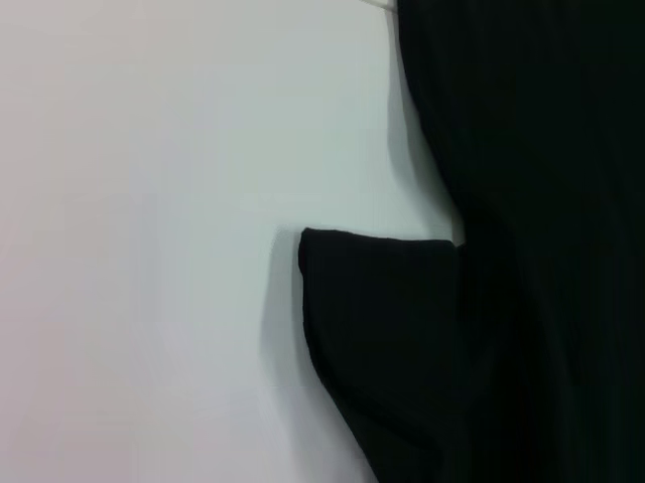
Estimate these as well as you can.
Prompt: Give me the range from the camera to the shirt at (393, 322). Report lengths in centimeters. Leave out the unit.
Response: 23.2

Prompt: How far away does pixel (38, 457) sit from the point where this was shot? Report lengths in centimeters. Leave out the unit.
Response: 16.7

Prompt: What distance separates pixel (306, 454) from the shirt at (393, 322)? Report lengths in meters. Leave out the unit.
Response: 0.061

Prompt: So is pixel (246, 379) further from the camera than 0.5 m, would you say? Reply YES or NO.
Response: NO

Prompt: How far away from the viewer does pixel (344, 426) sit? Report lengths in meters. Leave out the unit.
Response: 0.208

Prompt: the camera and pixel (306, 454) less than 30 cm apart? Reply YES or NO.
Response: YES

